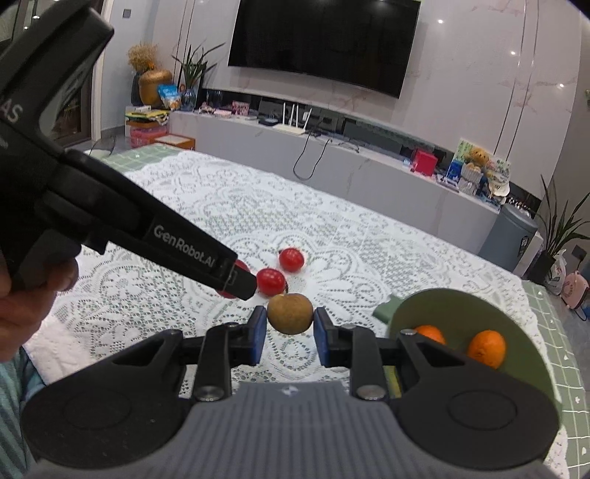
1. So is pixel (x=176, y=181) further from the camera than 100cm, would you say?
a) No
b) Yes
a
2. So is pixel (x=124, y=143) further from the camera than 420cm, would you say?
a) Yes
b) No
b
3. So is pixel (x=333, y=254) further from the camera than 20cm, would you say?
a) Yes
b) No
a
